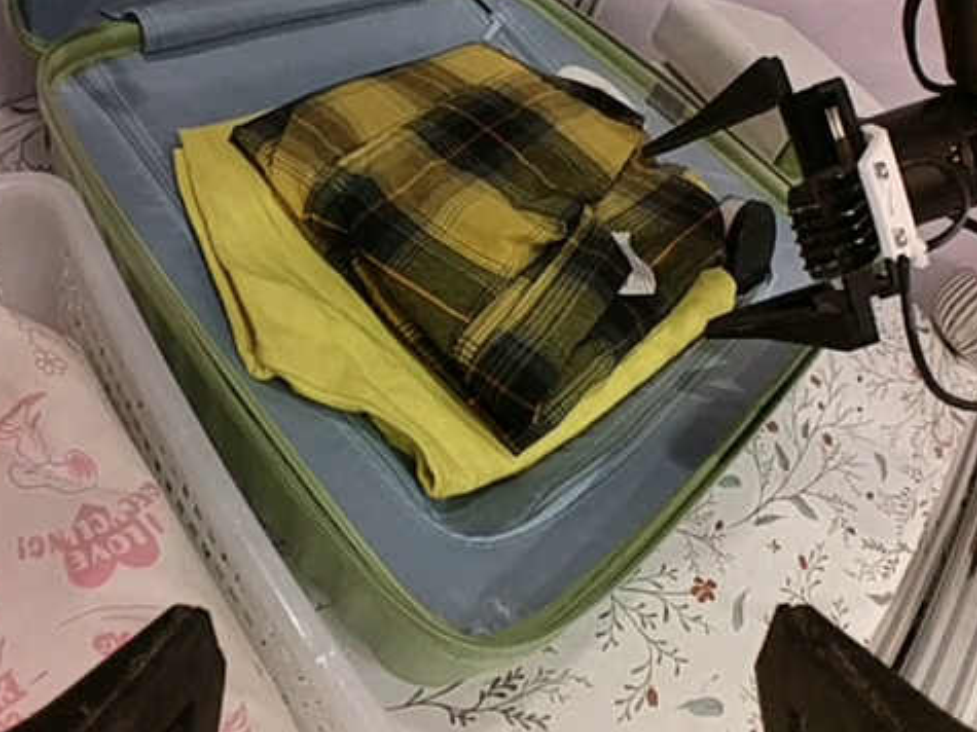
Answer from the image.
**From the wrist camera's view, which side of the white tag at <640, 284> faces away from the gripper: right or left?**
Right

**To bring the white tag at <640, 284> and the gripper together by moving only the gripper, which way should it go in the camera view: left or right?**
Right

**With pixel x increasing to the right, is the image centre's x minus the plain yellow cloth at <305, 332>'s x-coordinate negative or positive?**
Positive

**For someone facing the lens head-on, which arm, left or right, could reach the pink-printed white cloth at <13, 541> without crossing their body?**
Right

